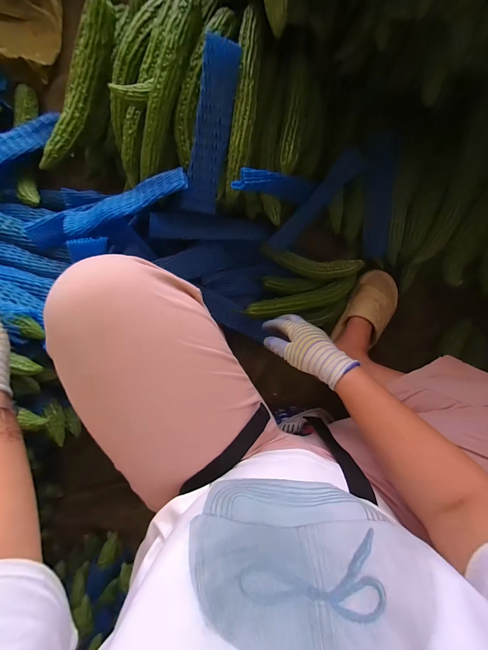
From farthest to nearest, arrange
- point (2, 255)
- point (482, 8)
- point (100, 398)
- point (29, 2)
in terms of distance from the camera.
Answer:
point (29, 2) → point (2, 255) → point (482, 8) → point (100, 398)

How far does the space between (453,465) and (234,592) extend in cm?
24.7

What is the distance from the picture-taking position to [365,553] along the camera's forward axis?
0.662ft

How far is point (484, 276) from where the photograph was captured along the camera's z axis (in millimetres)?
539

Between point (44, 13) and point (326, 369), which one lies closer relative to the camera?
point (326, 369)

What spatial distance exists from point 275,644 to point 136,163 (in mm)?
624

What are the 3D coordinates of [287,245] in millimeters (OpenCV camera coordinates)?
(88, -162, 577)

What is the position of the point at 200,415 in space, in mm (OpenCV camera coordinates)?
(-51, 107, 333)

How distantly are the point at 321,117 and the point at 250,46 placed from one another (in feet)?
0.579

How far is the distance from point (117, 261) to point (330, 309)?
45.2 centimetres

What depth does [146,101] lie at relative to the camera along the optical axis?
1.475 ft

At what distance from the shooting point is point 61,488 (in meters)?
0.686

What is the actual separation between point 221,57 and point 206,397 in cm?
48.2

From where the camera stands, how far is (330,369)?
389 millimetres

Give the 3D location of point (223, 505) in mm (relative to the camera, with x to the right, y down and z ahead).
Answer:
(-17, 156, 245)

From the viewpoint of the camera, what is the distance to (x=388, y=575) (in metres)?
0.188

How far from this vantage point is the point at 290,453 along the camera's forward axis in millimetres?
346

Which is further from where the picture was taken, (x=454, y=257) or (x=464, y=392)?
(x=454, y=257)

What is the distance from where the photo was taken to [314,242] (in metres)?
0.617

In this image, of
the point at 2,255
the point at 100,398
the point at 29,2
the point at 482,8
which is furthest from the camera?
the point at 29,2

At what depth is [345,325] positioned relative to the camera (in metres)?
0.598

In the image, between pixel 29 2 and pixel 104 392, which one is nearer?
pixel 104 392

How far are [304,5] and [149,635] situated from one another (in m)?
0.701
